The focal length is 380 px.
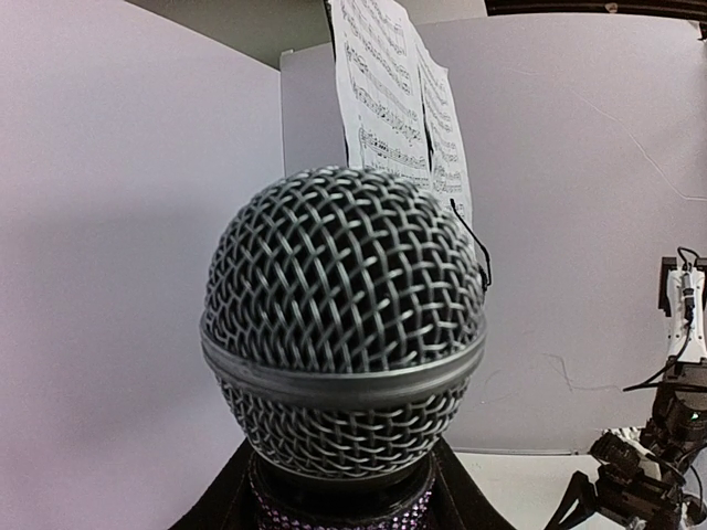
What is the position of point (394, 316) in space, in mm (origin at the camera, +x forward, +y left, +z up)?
(49, -7, -8)

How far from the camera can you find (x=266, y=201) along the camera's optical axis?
0.185 ft

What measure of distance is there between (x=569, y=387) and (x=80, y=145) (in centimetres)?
99.1

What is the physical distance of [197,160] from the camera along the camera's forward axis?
2.021ft

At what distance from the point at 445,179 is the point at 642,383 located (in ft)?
2.270

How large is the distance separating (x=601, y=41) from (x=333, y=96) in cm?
62.4

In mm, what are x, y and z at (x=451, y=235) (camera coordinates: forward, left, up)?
(58, -17, 4)

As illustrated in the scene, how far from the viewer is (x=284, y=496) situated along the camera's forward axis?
61 millimetres

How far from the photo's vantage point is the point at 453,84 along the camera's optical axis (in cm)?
71.5

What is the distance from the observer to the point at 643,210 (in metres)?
0.594

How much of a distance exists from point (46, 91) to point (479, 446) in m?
1.052

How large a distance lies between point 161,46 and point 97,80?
15.4cm

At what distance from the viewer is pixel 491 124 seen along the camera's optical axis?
0.699 meters

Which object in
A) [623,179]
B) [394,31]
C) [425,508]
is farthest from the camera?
[623,179]

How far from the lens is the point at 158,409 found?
1.661 ft

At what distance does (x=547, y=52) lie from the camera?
0.626m

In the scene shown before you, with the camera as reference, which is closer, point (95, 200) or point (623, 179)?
point (95, 200)

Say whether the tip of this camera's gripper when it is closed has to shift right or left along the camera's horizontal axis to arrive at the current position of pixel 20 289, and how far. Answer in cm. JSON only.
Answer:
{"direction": "left", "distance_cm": 37.2}

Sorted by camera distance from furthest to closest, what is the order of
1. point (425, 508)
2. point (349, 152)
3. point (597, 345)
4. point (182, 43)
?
point (597, 345) → point (182, 43) → point (349, 152) → point (425, 508)

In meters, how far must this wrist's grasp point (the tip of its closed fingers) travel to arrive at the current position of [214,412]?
0.622

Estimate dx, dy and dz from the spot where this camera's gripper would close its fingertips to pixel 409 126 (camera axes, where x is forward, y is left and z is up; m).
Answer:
(0.194, -0.053, 0.159)

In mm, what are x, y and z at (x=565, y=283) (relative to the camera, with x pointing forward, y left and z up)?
(680, -455, -50)

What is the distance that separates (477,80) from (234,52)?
518mm

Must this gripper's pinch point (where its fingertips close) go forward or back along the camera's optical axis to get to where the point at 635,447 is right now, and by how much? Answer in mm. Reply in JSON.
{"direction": "forward", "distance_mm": 140}

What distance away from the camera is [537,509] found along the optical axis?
1.685ft

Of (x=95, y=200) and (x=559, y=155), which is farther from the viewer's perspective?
(x=559, y=155)

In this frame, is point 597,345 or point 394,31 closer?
point 394,31
